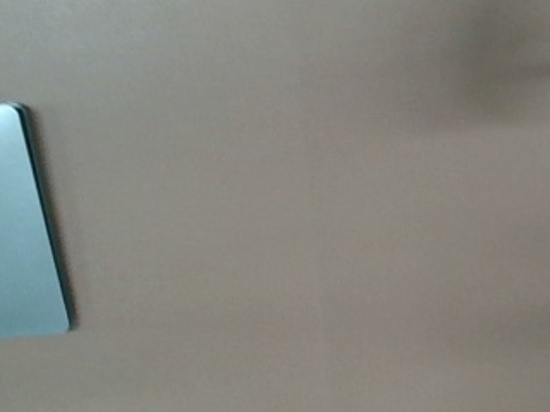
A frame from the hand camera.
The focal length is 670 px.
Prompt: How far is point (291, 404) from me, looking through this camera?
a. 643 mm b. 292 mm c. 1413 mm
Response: a.

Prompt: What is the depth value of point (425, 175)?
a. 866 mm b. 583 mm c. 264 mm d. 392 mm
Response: b.

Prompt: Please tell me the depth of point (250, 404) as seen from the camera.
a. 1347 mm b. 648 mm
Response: b.

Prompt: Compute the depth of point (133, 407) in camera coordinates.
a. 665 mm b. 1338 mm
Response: a.

